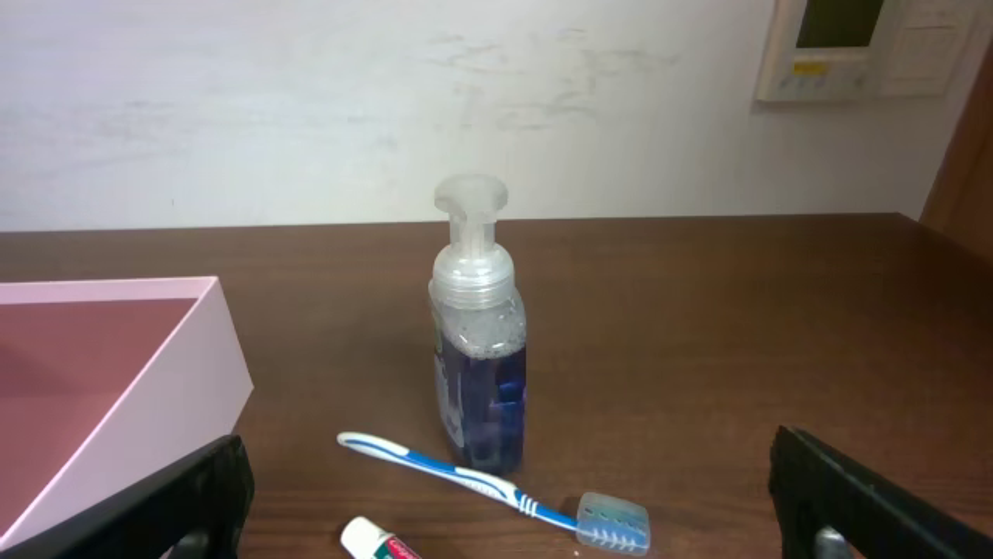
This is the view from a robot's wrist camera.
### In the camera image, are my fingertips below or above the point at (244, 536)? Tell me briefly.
The fingertips appear above the point at (244, 536) in the camera image.

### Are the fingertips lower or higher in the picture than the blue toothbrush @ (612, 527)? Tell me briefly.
In the picture, the fingertips appear higher than the blue toothbrush @ (612, 527).

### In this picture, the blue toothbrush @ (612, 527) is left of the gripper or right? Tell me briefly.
The blue toothbrush @ (612, 527)? right.

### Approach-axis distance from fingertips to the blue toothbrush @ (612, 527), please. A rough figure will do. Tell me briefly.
About 10 centimeters along the axis.

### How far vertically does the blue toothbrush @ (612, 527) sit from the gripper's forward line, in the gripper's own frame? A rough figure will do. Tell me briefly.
Target offset 15 centimeters down.

